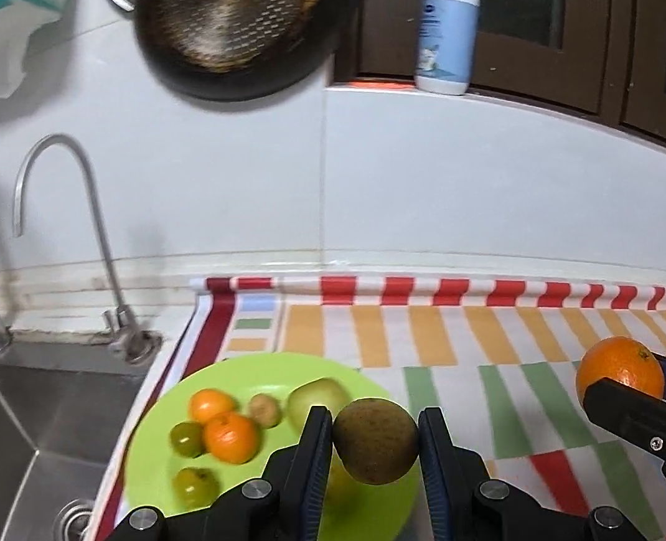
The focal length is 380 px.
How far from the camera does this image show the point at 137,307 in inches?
18.03

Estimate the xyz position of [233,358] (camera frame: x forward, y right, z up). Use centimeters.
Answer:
(34.0, -9.3, -7.9)

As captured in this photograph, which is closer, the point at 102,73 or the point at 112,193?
the point at 102,73

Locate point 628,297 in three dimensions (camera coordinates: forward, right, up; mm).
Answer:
(443, 436, -26)

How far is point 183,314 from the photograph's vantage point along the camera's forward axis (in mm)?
445

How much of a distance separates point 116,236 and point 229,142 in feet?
0.64

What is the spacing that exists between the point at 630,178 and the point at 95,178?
68.2 cm

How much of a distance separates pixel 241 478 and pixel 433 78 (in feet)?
1.36

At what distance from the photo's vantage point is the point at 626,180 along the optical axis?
0.39m

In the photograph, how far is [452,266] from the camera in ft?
1.50

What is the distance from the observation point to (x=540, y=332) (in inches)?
15.97

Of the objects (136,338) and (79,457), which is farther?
(136,338)

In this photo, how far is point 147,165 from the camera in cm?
39.7

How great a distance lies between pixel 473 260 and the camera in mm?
453

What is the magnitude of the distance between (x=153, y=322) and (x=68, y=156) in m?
0.24

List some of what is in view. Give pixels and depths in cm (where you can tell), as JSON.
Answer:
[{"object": "green plate", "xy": [149, 458], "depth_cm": 24.2}, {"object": "pan", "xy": [235, 16], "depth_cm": 28.6}, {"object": "brown-green fruit", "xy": [375, 439], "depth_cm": 10.2}, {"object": "striped cloth", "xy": [503, 347], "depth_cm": 38.4}, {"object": "tap", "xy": [98, 212], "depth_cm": 32.2}, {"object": "pale green pear", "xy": [316, 396]}]

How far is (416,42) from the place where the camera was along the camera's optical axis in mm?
392

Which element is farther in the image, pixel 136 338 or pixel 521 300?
pixel 521 300
